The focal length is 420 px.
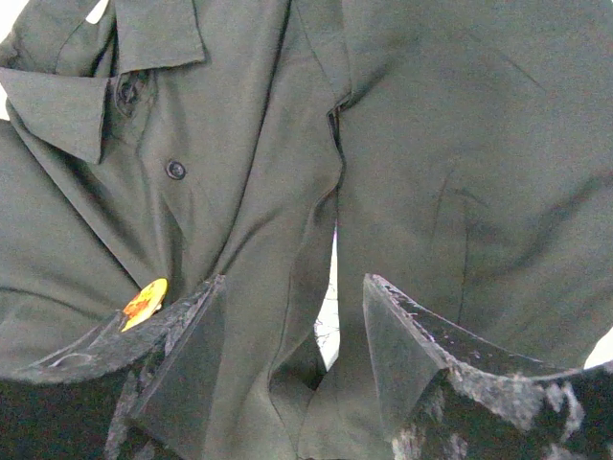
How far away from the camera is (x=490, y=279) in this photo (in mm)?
224

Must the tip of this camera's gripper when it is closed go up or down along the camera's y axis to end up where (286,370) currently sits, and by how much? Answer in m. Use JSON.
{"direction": "down", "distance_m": 0.060}

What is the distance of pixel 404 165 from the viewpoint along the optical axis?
24.4 cm

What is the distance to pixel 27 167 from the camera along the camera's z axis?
11.26 inches

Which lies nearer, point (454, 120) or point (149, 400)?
point (149, 400)

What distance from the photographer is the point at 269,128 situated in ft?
0.863

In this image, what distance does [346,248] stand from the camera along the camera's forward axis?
0.253 metres

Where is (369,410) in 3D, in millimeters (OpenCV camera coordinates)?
(33, 95, 216)

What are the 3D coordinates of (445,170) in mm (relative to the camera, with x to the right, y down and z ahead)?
(79, -34, 237)

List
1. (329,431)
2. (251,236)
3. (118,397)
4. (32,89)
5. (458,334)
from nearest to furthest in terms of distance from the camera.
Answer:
(118,397), (458,334), (329,431), (251,236), (32,89)

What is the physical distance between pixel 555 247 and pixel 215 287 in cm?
18.2

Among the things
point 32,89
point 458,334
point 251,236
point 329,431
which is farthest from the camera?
point 32,89

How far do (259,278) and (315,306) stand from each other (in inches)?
1.74

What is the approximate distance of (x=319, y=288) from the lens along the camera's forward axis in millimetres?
245

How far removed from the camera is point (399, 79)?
9.71 inches

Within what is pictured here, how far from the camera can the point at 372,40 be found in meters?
0.234

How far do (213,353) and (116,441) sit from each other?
65 millimetres

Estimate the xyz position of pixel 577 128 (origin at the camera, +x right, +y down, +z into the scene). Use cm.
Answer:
(14.1, -5.3, 21.8)

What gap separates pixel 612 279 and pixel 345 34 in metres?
0.191

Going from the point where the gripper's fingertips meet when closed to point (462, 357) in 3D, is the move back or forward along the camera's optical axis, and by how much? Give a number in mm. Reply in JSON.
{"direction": "back", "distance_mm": 73}

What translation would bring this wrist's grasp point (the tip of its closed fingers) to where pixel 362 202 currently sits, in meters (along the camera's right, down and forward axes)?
(0.038, -0.036, 0.100)

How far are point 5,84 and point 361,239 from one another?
10.99 inches

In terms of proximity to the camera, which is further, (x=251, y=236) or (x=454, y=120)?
(x=251, y=236)

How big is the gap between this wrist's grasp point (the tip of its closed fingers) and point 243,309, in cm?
12.8

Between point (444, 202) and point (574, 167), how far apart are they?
0.066 metres

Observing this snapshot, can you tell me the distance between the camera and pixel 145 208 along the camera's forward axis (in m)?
0.283

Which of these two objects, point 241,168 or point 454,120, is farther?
point 241,168
